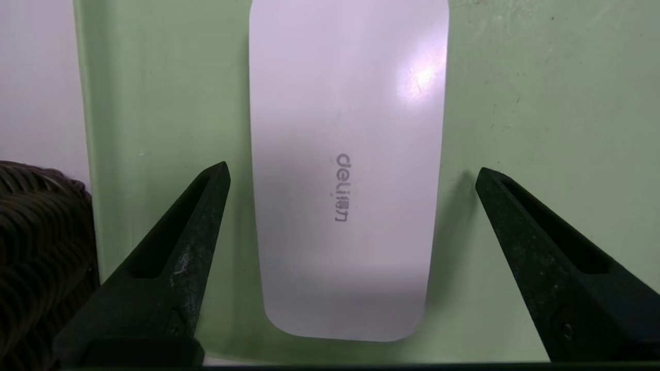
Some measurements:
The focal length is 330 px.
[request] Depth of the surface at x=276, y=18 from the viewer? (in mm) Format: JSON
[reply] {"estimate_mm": 101}
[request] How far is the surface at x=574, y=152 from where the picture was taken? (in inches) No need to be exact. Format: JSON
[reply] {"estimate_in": 5}
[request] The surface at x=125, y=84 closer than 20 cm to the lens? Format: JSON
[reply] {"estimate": true}
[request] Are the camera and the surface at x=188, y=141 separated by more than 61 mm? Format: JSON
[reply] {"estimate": true}
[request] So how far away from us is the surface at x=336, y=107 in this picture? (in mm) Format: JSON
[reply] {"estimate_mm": 101}
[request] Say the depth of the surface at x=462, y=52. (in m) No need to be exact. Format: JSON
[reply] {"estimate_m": 0.12}
